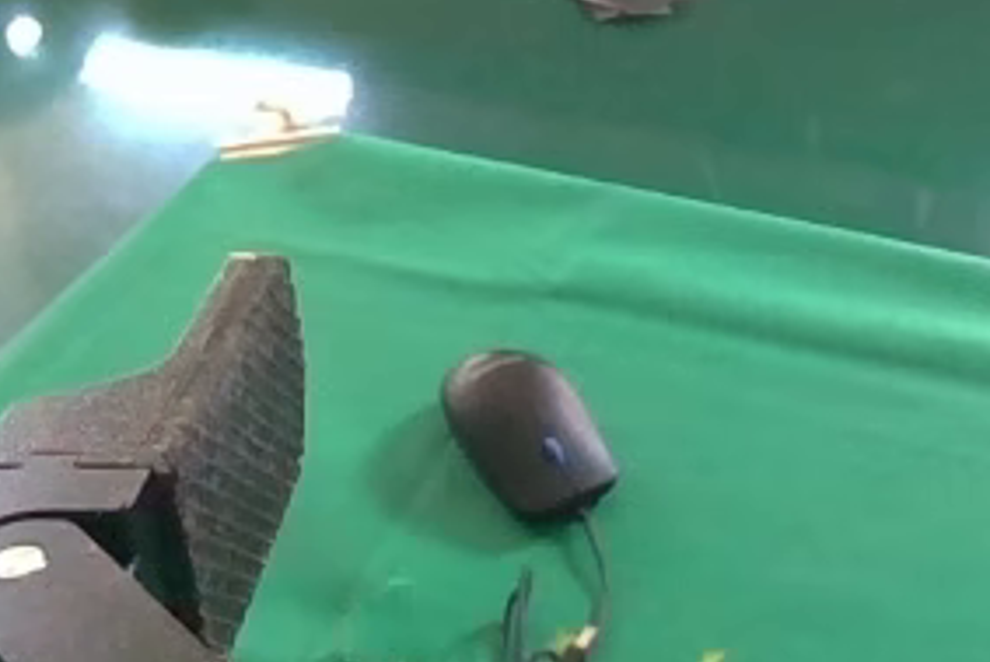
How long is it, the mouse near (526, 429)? That's around 0.092 m.
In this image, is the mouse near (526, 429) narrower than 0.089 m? Yes
